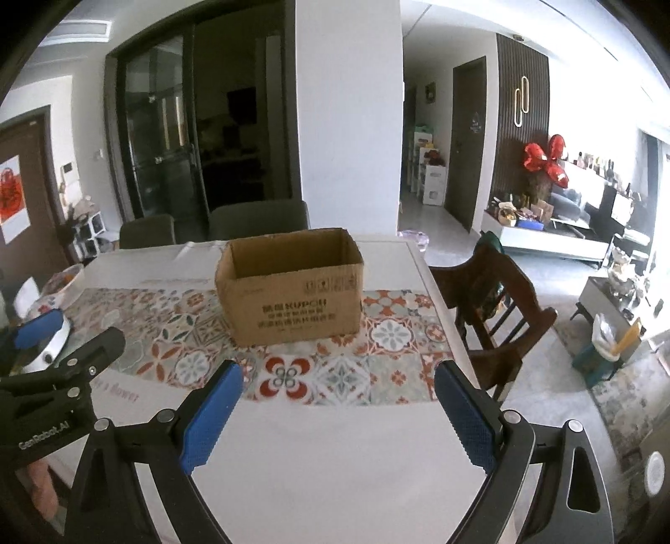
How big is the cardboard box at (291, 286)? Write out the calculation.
Physical size ≈ 22.4 cm
Edge pixels: (218, 296), (362, 277)
Size in the image = √((362 - 218)² + (296 - 277)²) = 145 px
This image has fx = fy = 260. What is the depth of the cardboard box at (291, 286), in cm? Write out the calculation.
Depth = focal length × physical size / size in the image = 260 × 22.4 / 145 = 40.2 cm
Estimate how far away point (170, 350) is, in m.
0.43
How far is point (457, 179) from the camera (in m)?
2.85
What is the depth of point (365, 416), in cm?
33.5
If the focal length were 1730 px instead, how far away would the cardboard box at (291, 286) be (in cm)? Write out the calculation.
Depth = focal length × physical size / size in the image = 1730 × 22.4 / 145 = 267.3 cm
